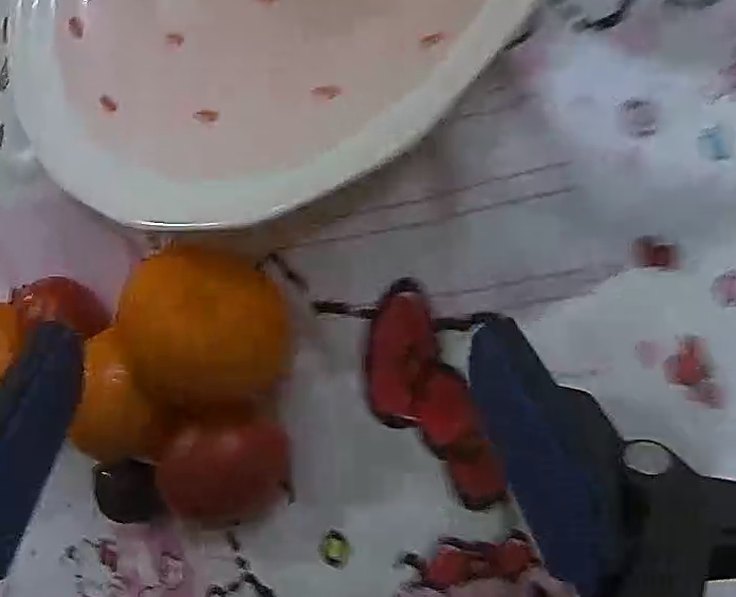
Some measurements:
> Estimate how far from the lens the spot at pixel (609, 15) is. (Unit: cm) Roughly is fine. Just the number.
13
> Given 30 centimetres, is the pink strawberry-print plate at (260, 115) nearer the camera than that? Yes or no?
yes
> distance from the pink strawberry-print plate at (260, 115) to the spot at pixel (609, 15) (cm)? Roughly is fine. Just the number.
10
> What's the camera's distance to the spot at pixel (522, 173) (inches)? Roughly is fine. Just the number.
6
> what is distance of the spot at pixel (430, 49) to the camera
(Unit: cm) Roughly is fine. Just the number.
15
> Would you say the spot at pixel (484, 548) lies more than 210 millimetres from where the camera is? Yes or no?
no
